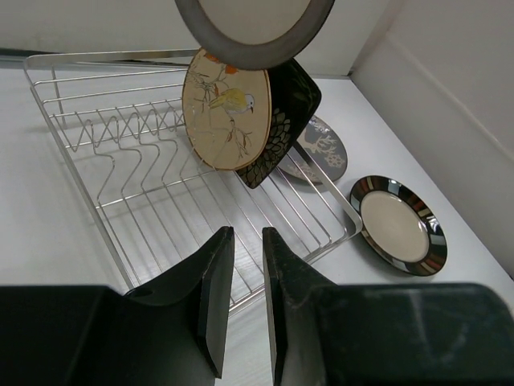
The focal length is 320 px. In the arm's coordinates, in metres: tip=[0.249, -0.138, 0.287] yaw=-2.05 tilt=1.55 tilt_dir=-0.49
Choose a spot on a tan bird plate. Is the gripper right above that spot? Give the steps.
Tan bird plate: at (224, 112)
Spot straight below the gripper: (168, 353)
Offset right in the picture ≈ 0.017 m
Offset up in the picture ≈ 0.321 m
Picture right, in the arm's axes = (cos(yaw), sin(yaw)) = (cos(-2.05), sin(-2.05)) = (-0.461, -0.887)
Picture up, in the arm's axes = (-sin(yaw), cos(yaw)) = (0.887, -0.461)
Move = offset right × picture right + offset up × picture up = 0.017 × (-0.461, -0.887) + 0.321 × (0.887, -0.461) = (0.277, -0.163) m
New position = tip + move = (0.249, -0.138) + (0.277, -0.163) = (0.526, -0.301) m
Distance to move = √(0.277² + (-0.163)²) = 0.321 m
Lined up (within 0.02 m)? 0.321 ≥ 0.02, so no
